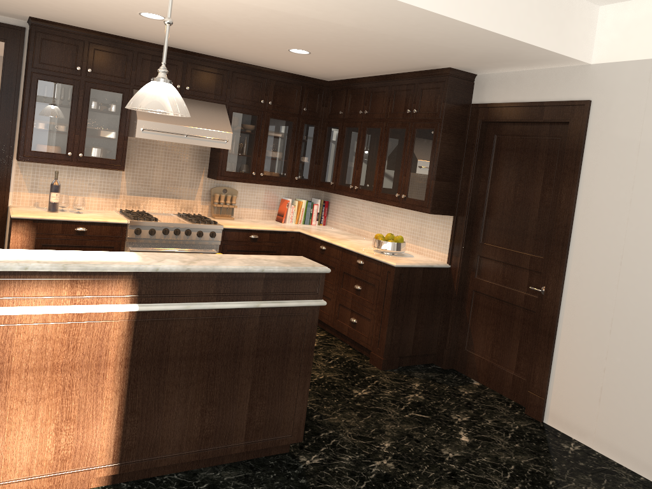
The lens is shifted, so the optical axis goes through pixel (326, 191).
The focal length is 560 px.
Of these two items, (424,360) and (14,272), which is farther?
(424,360)

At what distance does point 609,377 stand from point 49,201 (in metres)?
4.69

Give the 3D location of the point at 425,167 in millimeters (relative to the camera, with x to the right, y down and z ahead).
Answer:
(873, -207, 4927)

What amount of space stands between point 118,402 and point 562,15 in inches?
139

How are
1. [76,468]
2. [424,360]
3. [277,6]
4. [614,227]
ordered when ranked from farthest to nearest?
1. [424,360]
2. [614,227]
3. [277,6]
4. [76,468]

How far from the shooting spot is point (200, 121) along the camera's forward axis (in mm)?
5499

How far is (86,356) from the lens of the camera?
8.25ft

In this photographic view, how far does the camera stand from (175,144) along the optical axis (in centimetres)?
592

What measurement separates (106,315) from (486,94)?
355 centimetres

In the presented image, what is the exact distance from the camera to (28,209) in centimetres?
504

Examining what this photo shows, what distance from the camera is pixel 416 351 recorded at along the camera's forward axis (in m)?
4.91

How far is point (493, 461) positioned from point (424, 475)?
0.53 metres

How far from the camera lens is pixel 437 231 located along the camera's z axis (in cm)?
516

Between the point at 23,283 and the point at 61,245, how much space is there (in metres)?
2.76

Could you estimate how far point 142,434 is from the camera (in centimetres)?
268

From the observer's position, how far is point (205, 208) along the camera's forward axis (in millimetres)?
6166

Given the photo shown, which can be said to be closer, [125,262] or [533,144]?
[125,262]

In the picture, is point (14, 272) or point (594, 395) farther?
point (594, 395)

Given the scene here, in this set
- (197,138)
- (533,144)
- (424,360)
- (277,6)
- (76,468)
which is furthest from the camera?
(197,138)

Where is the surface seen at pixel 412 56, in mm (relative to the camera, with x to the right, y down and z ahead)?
(692, -1078, 4510)

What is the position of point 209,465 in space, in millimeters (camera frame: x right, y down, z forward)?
(-615, 1442, 2961)

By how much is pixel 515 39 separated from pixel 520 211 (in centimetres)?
150

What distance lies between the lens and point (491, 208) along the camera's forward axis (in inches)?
188
